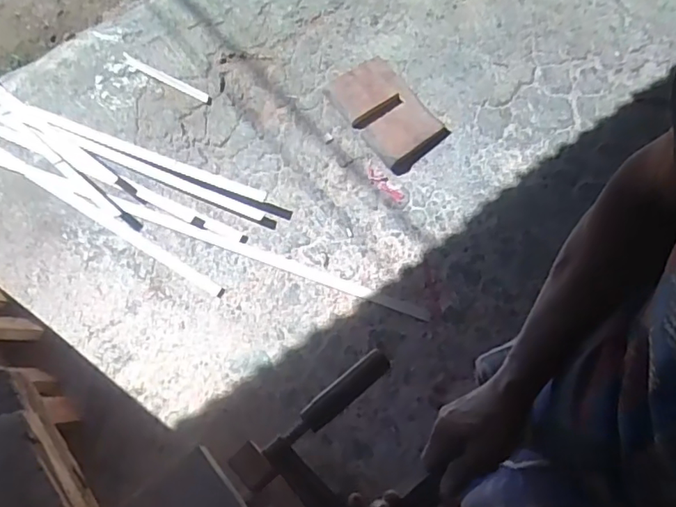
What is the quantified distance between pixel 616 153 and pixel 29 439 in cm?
151.9

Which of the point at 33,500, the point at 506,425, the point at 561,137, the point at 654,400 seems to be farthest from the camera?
the point at 561,137

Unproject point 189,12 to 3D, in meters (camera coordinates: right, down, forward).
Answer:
(-0.457, -0.740, 1.696)

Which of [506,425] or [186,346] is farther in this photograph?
[186,346]

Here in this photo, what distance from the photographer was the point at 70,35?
5.727ft

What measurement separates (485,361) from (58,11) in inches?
70.64

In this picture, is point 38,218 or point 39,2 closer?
point 38,218

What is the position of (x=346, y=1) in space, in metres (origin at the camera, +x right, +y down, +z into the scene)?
(0.026, -0.785, 1.725)

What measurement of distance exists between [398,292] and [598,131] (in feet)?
2.431

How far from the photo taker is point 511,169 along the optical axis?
1528 millimetres

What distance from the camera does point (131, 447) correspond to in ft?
4.183

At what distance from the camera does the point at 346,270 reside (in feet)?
4.721

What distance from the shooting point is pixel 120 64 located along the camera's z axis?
1623 mm

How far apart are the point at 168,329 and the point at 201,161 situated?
1.568ft

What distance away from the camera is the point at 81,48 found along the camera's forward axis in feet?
5.441

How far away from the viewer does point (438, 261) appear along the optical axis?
1443 mm

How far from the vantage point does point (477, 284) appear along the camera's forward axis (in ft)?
4.626

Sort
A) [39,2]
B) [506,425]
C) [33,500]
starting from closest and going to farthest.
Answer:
[506,425] → [33,500] → [39,2]

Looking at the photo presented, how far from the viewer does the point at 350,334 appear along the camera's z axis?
4.516 ft

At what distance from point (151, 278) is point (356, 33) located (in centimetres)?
95.5

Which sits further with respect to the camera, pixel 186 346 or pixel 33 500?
pixel 186 346

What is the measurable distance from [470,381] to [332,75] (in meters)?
0.958

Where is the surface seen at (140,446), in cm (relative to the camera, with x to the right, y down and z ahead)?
(-45.6, 44.5, 127.9)
